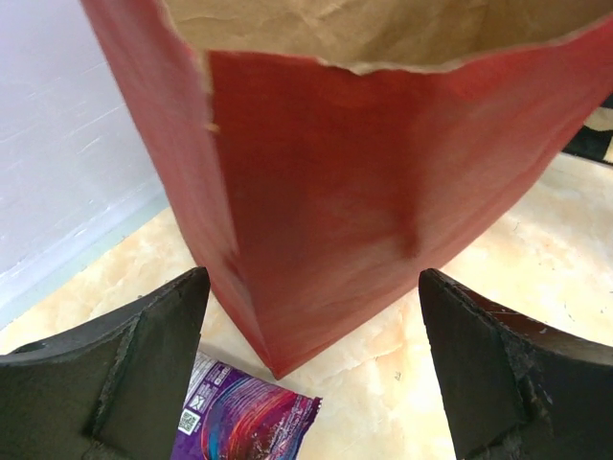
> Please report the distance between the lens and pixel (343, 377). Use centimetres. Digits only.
27.8
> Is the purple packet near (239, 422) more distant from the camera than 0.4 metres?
nope
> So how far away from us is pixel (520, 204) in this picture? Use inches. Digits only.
14.3
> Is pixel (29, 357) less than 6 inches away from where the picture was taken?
yep
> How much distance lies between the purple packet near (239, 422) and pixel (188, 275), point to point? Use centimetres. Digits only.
14.4
